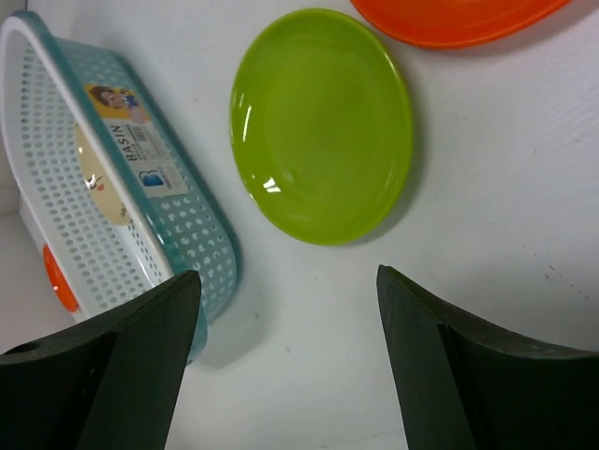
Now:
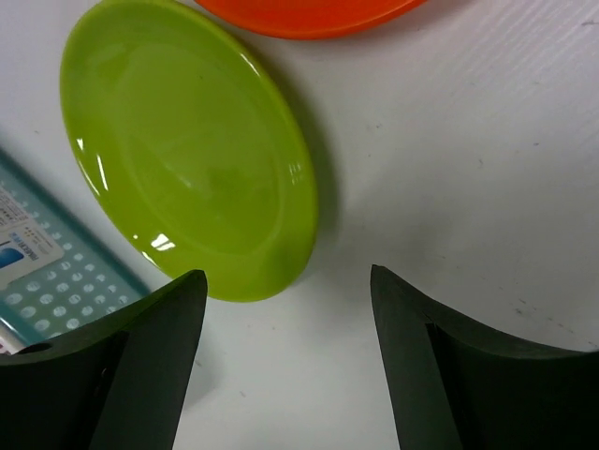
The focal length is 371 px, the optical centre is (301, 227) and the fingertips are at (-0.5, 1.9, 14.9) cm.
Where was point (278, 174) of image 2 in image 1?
[381, 148]
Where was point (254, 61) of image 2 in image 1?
[392, 61]
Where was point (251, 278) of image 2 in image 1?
[335, 227]
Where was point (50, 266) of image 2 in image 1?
[178, 196]
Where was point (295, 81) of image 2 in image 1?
[413, 79]
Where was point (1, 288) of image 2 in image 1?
[148, 198]
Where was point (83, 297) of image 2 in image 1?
[194, 226]
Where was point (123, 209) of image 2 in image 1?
[248, 157]
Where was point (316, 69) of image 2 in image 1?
[430, 73]
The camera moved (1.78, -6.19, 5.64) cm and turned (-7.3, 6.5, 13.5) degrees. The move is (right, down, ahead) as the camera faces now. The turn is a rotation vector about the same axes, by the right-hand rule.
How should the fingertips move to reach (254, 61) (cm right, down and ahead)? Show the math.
Match in image 1: (392, 61)
Lens distortion: small
Without the rotation = (392, 61) rotated by (7.3, -6.5, -13.5) degrees = (305, -9)
Shift in y = -9 − 61 = -70 px
Pixels from centre = -9 − 227 = -236 px
Depth = (focal length × move down − pixels from centre × move ahead) / shift = (371 × (-6.19) − (-236) × 5.64) / (-70) = (-2296.49 − (-1331.04)) / (-70) = -965.45 / (-70) = 13.8 cm
Right of the camera = (x − centre x) × depth / focal length = (254 − 301) × 13.8 / 371 = -1.7 cm
Down from the camera = (y − centre y) × depth / focal length = (61 − 227) × 13.8 / 371 = -6.2 cm
Offset = (right, down, depth) − fingertips = (-1.7, -6.2, 13.8) − (-0.5, 1.9, 14.9) = (-1.2, -8.1, -1.1) cm
Would closing now pinch that exact spot? no
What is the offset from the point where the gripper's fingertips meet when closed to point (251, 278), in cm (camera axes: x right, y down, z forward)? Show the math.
Match in image 1: (335, 227)
Lens distortion: small
Without the rotation = (335, 227) rotated by (7.3, -6.5, -13.5) degrees = (287, 177)
Shift in y = 177 − 278 = -101 px
Pixels from centre = 177 − 227 = -50 px
Depth = (focal length × move down − pixels from centre × move ahead) / shift = (371 × (-6.19) − (-50) × 5.64) / (-101) = (-2296.49 − (-282)) / (-101) = -2014.49 / (-101) = 19.9 cm
Right of the camera = (x − centre x) × depth / focal length = (251 − 301) × 19.9 / 371 = -2.7 cm
Down from the camera = (y − centre y) × depth / focal length = (278 − 227) × 19.9 / 371 = 2.7 cm
Offset = (right, down, depth) − fingertips = (-2.7, 2.7, 19.9) − (-0.5, 1.9, 14.9) = (-2.2, 0.8, 5.0) cm
Would closing now pinch that exact spot? no
